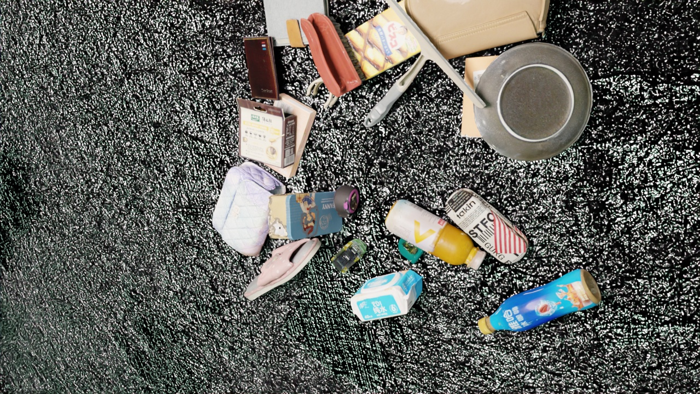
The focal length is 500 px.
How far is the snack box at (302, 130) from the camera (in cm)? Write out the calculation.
Endpoints: (297, 100), (273, 170)
Real size: about 15.2 cm
Size in the image = sqrt((297 - 273)^2 + (170 - 100)^2) = 74 px
Distance from the camera = focal length * real size / size in the image = 500 * 15.2 / 74 = 102.7 cm
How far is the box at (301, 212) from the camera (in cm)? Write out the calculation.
Endpoints: (268, 221), (342, 218)
Real size: about 14.5 cm
Size in the image = sqrt((342 - 268)^2 + (221 - 218)^2) = 74 px
Distance from the camera = focal length * real size / size in the image = 500 * 14.5 / 74 = 98.0 cm
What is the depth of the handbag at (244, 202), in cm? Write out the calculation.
Endpoints: (262, 168), (231, 247)
Real size: about 19.0 cm
Size in the image = sqrt((262 - 231)^2 + (247 - 168)^2) = 85 px
Distance from the camera = focal length * real size / size in the image = 500 * 19.0 / 85 = 111.8 cm
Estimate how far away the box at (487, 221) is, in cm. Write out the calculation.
Endpoints: (451, 194), (522, 257)
Real size: about 16.8 cm
Size in the image = sqrt((522 - 451)^2 + (257 - 194)^2) = 95 px
Distance from the camera = focal length * real size / size in the image = 500 * 16.8 / 95 = 88.4 cm
